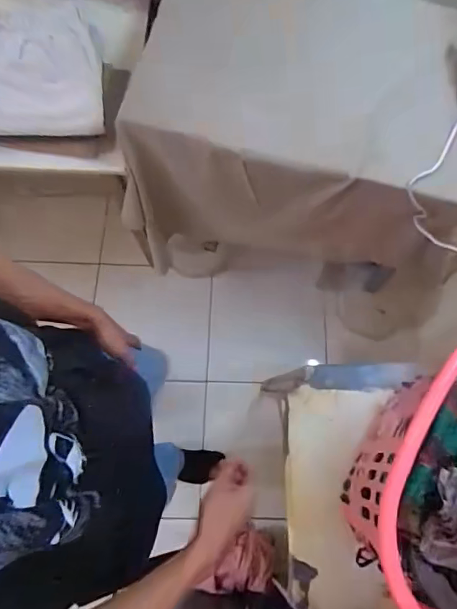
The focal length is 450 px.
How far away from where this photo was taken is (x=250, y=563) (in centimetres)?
129.4

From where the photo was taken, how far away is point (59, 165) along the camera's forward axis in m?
0.957

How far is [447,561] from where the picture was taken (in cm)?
65.9

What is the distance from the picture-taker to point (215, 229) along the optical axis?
1245 millimetres

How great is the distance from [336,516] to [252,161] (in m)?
0.748

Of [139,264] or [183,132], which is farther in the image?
[139,264]

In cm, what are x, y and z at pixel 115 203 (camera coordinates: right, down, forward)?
(-39.1, -36.0, 160.8)

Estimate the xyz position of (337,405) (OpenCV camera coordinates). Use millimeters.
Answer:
(252, 229, 1042)

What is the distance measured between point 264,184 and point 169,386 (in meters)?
0.820

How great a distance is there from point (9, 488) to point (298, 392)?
2.580ft

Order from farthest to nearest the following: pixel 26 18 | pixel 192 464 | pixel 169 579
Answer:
pixel 192 464 → pixel 26 18 → pixel 169 579

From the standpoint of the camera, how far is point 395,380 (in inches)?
40.22

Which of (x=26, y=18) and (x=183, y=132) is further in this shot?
(x=26, y=18)

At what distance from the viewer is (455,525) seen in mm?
629

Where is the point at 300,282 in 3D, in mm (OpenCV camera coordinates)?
(247, -77, 1518)

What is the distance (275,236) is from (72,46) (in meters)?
0.597

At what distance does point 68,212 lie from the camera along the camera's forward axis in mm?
1608

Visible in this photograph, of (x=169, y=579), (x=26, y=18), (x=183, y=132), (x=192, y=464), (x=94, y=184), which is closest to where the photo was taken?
(x=169, y=579)

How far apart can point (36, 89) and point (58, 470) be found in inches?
30.52

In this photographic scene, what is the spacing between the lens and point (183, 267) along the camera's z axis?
1.622 meters

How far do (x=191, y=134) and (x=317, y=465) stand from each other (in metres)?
0.748

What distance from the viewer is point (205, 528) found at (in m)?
0.562
